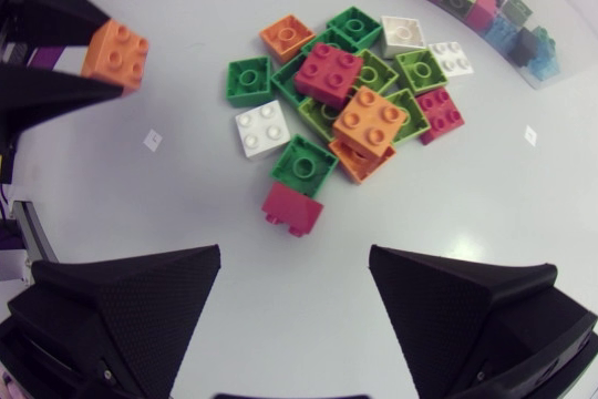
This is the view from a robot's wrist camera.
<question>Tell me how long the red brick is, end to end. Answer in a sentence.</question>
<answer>The overall length of the red brick works out to 31 millimeters.</answer>
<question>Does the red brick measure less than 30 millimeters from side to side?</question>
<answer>yes</answer>
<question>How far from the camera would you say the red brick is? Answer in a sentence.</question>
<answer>Seen from the camera, the red brick lies at a depth of 144 millimeters.</answer>
